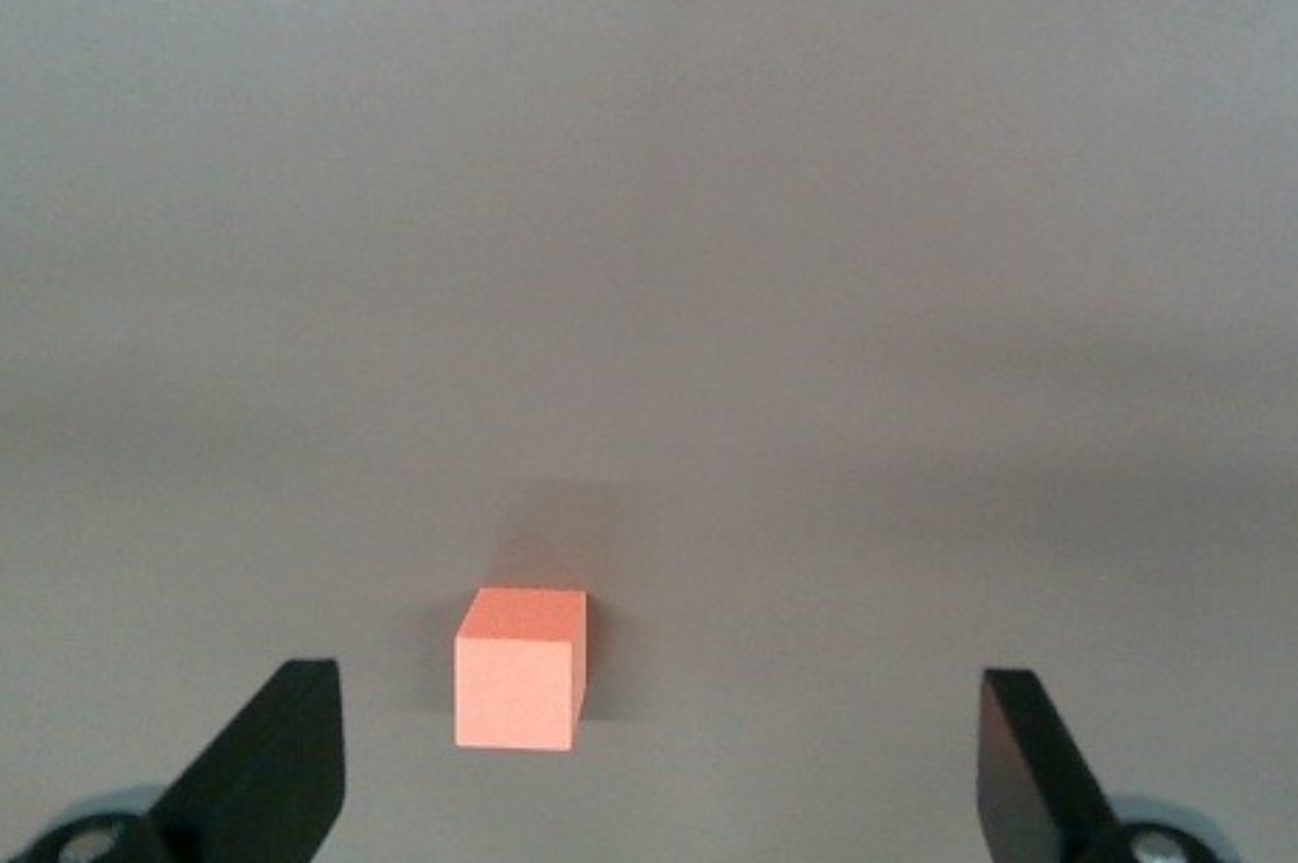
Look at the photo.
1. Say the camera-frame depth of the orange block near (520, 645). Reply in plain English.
The camera's distance to the orange block near (520, 645) comes out to 55.8 cm.
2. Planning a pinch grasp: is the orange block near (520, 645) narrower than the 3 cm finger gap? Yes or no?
no
